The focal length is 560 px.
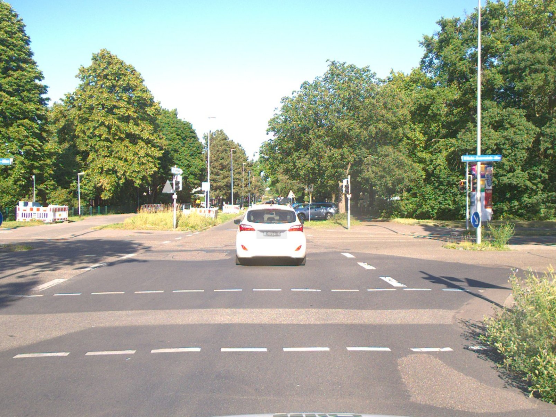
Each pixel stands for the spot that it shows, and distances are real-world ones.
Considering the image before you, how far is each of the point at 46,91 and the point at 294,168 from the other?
77.8ft

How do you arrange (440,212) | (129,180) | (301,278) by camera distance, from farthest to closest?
(129,180)
(440,212)
(301,278)

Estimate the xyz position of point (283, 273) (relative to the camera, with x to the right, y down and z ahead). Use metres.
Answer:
(0.13, 1.39, 12.66)

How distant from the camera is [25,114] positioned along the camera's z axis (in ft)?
154

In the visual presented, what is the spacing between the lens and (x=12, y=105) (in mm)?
45635

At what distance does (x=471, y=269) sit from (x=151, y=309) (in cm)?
843

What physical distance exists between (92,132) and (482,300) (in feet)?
194

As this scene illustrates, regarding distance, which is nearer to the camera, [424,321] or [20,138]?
[424,321]

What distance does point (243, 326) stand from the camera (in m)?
7.18

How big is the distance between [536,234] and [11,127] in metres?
40.2

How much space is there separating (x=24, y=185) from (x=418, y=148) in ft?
111

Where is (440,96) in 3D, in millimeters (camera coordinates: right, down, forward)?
(13234, -8662, 45314)

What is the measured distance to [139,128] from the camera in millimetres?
65574

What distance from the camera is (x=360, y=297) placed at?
31.4 feet

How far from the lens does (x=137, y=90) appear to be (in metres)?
65.8

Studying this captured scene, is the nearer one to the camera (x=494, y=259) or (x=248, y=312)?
(x=248, y=312)

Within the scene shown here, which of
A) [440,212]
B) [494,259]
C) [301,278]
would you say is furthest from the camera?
[440,212]

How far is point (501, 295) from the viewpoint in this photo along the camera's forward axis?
10037 millimetres

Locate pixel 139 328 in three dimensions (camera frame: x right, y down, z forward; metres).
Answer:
(-1.74, 1.44, 7.10)

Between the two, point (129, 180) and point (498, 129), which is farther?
point (129, 180)

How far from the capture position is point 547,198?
4122 centimetres

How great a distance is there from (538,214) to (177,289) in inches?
1467

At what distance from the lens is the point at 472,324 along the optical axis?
7.44 meters
